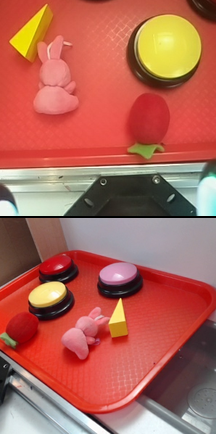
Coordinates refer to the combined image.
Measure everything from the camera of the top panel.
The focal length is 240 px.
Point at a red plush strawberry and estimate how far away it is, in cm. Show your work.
Location: (149, 120)
Edges: (141, 155), (154, 94)
Size in the image = sqrt((154 - 141)^2 + (155 - 94)^2) = 62 px
Real size ≈ 6.7 cm
Depth = focal length * real size / size in the image = 240 * 6.7 / 62 = 25.9 cm
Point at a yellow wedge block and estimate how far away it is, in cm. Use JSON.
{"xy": [32, 33], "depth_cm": 26.0}
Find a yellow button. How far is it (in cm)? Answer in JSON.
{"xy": [166, 48], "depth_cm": 25.8}
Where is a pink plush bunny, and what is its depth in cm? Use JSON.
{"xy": [55, 82], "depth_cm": 25.5}
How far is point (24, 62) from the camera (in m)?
0.29
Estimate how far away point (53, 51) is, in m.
0.26
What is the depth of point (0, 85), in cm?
28.5
